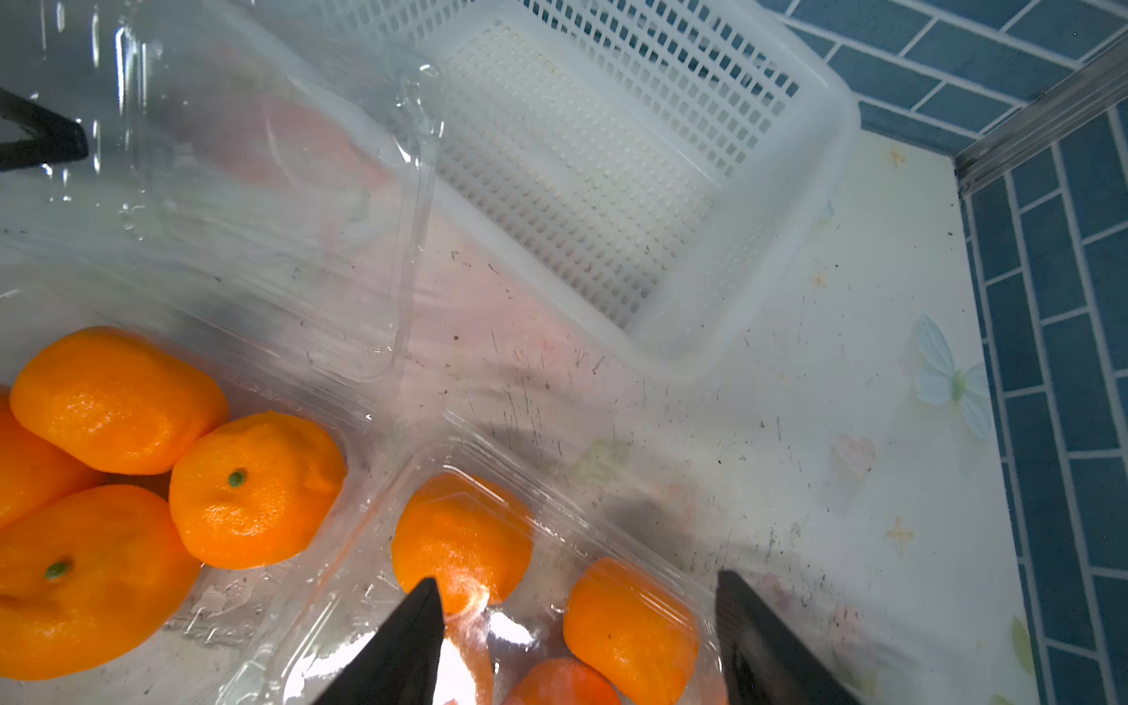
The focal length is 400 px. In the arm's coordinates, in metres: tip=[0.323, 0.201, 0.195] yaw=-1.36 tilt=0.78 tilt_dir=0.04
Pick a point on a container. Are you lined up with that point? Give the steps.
Container: at (335, 615)
Going straight down, the gripper lands at: (529, 534)
Gap right in the picture ≈ -0.112 m
Gap up in the picture ≈ -0.047 m
Picture right, in the arm's axes = (cos(yaw), sin(yaw)) = (cos(-1.36), sin(-1.36)) = (0.209, -0.978)
Picture up, in the arm's axes = (-sin(yaw), cos(yaw)) = (0.978, 0.209)
Move = gap right × picture right + gap up × picture up = -0.112 × (0.209, -0.978) + (-0.047) × (0.978, 0.209) = (-0.069, 0.100) m
New position = tip + move = (0.323, 0.201) + (-0.069, 0.100) = (0.254, 0.301) m
Distance to move = √((-0.069)² + 0.100²) = 0.121 m
Lined up (within 0.02 m)? 0.121 ≥ 0.02, so no
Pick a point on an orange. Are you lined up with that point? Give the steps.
Orange: at (260, 476)
Going straight down, the gripper lands at: (529, 534)
Gap right in the picture ≈ -0.139 m
Gap up in the picture ≈ 0.027 m
Picture right, in the arm's axes = (cos(yaw), sin(yaw)) = (cos(-1.36), sin(-1.36)) = (0.209, -0.978)
Picture up, in the arm's axes = (-sin(yaw), cos(yaw)) = (0.978, 0.209)
Move = gap right × picture right + gap up × picture up = -0.139 × (0.209, -0.978) + 0.027 × (0.978, 0.209) = (-0.003, 0.142) m
New position = tip + move = (0.323, 0.201) + (-0.003, 0.142) = (0.320, 0.343) m
Distance to move = √((-0.003)² + 0.142²) = 0.142 m
Lined up (within 0.02 m)? 0.142 ≥ 0.02, so no
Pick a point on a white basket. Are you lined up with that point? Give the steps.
White basket: at (652, 128)
Going straight down, the gripper lands at: (529, 534)
Gap right in the picture ≈ 0.108 m
Gap up in the picture ≈ 0.331 m
Picture right, in the arm's axes = (cos(yaw), sin(yaw)) = (cos(-1.36), sin(-1.36)) = (0.209, -0.978)
Picture up, in the arm's axes = (-sin(yaw), cos(yaw)) = (0.978, 0.209)
Move = gap right × picture right + gap up × picture up = 0.108 × (0.209, -0.978) + 0.331 × (0.978, 0.209) = (0.346, -0.036) m
New position = tip + move = (0.323, 0.201) + (0.346, -0.036) = (0.669, 0.165) m
Distance to move = √(0.346² + (-0.036)²) = 0.348 m
Lined up (within 0.02 m)? 0.348 ≥ 0.02, so no
